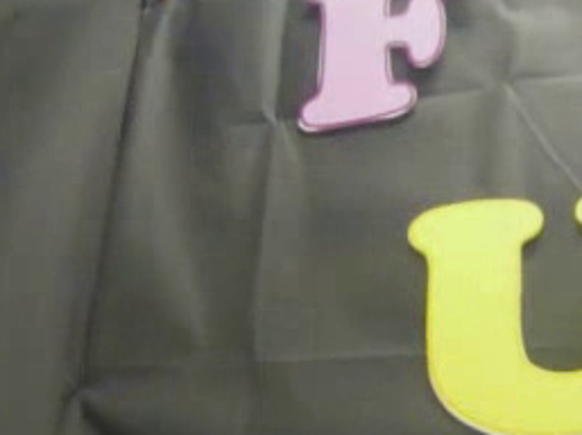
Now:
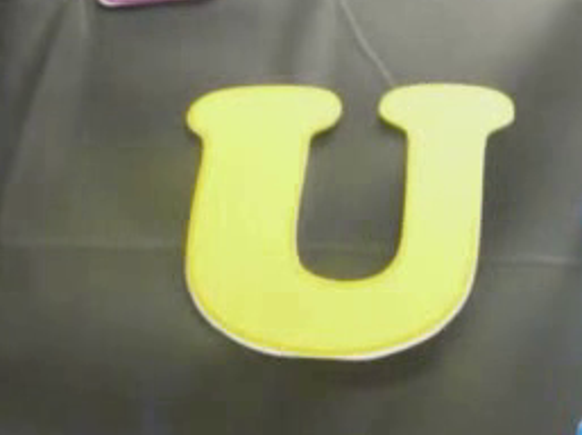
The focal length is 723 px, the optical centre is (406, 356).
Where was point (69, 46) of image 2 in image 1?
[283, 173]
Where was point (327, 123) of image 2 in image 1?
[532, 232]
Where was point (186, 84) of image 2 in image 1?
[399, 203]
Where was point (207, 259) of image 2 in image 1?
[447, 364]
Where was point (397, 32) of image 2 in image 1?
[576, 135]
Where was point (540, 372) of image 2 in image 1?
out of view
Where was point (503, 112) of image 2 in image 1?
out of view
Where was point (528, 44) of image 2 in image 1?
out of view
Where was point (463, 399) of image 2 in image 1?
out of view
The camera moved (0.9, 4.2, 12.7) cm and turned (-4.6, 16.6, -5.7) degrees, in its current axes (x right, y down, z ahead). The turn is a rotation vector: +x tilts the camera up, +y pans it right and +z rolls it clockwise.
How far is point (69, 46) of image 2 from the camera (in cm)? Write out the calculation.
Match in image 1: (283, 173)
Lens distortion: too large to triangulate
Depth by eye ≈ 82.0 cm
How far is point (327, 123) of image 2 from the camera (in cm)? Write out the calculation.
Match in image 1: (532, 232)
Lens distortion: too large to triangulate
Depth by eye ≈ 77.6 cm
